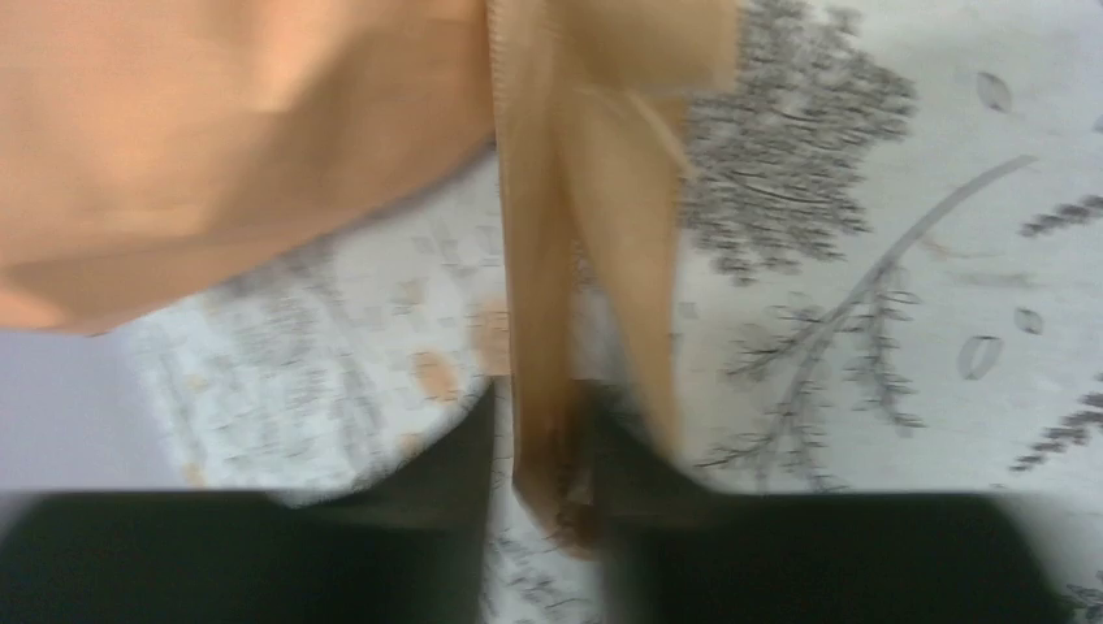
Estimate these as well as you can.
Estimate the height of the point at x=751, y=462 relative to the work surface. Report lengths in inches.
around 0.0 inches

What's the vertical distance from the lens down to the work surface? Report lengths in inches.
around 4.5 inches

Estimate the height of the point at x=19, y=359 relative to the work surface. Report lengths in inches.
around 1.9 inches

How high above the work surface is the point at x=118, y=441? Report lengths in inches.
around 0.7 inches

